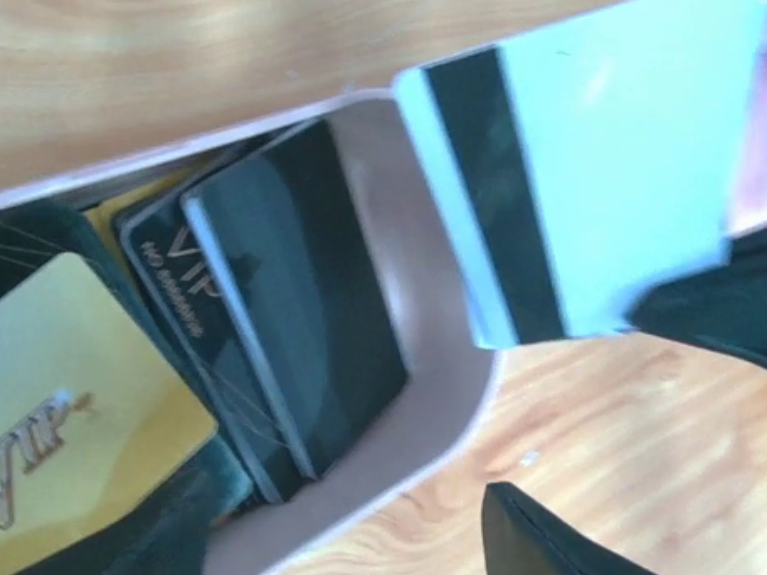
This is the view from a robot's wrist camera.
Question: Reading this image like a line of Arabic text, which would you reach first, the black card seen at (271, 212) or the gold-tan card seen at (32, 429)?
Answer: The black card.

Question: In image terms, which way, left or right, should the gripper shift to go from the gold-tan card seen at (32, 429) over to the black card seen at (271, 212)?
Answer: Right.

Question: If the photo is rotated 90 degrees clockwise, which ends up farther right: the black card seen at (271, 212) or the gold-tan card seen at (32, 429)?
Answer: The black card.

